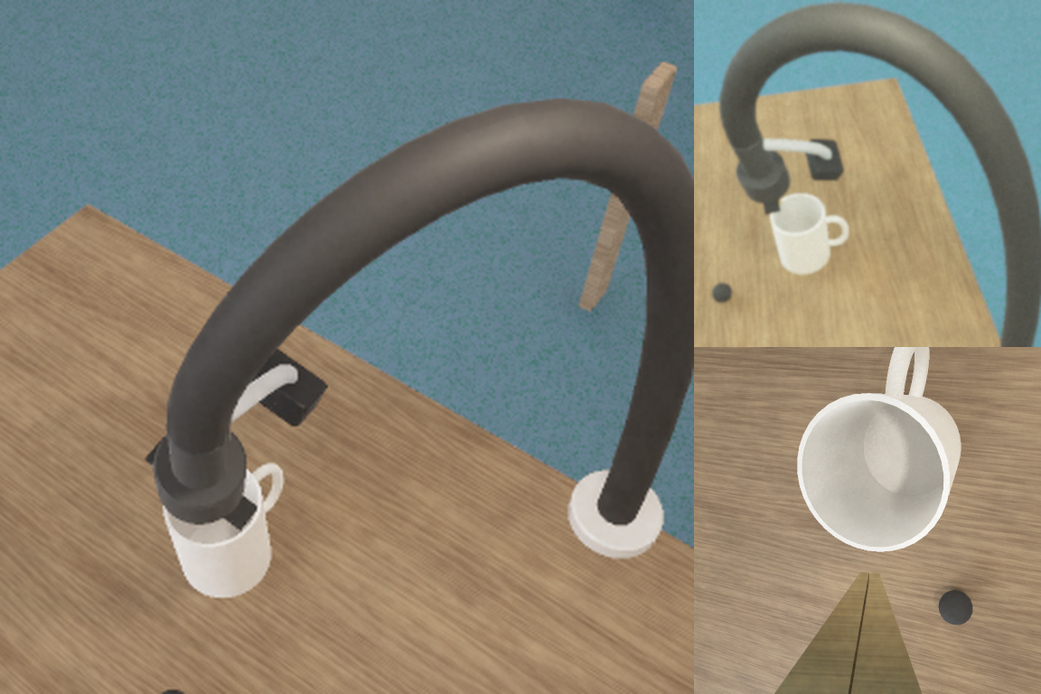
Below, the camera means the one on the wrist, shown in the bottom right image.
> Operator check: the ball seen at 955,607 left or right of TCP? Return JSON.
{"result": "right"}
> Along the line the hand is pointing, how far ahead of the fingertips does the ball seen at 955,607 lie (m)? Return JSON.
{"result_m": 0.109}
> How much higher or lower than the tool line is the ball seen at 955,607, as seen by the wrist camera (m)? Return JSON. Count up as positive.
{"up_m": -0.121}
